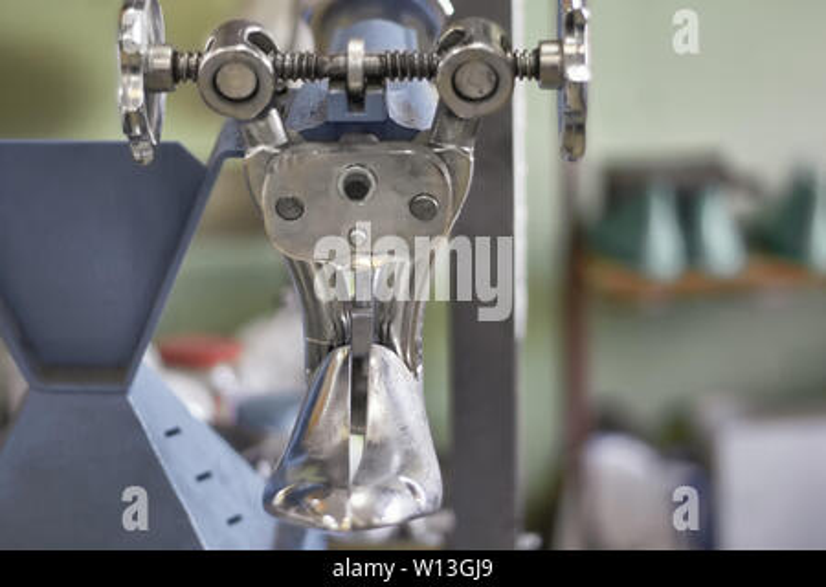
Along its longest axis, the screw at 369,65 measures nineteen centimetres.
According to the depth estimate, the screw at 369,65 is ninety-eight centimetres from the camera.
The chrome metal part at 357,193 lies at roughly ninety-eight centimetres from the camera.
